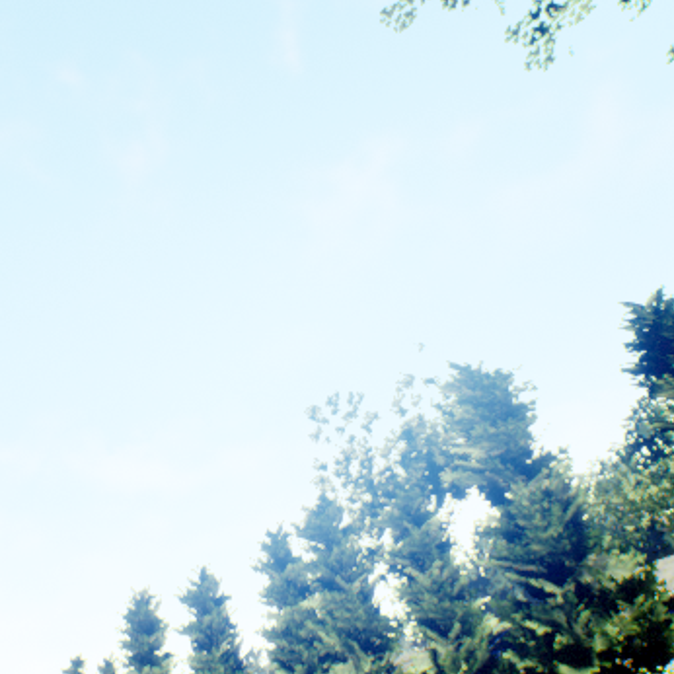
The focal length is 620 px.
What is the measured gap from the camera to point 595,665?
806 inches

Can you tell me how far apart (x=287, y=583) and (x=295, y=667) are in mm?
4268

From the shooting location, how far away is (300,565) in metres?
30.3

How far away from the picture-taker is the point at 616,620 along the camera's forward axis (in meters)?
21.2

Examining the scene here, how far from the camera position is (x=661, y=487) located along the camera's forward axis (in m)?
73.1

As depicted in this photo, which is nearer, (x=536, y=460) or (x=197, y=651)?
(x=536, y=460)

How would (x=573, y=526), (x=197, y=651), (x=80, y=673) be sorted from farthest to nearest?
1. (x=80, y=673)
2. (x=197, y=651)
3. (x=573, y=526)

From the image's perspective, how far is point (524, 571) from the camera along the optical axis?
24248mm

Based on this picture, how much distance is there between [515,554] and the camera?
23.5 meters

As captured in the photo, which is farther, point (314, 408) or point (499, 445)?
point (314, 408)

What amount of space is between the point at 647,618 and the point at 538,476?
220 inches

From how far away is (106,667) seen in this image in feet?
151

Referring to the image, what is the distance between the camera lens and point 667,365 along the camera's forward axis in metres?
22.6

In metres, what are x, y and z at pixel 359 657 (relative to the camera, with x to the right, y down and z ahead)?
(0.81, 14.64, 28.52)

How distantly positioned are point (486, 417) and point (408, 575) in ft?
26.1

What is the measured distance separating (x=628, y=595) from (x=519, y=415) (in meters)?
7.29

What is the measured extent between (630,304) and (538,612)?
36.0 ft

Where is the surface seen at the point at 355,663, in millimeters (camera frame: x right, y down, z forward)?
(617, 14466, 27644)

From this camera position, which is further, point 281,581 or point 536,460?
point 281,581

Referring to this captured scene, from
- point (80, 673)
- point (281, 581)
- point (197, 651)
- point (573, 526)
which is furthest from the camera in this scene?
point (80, 673)

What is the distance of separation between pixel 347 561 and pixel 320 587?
5.85ft

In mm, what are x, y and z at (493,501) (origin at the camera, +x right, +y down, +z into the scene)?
(6117, 6753, 26425)

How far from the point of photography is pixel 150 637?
41904 mm
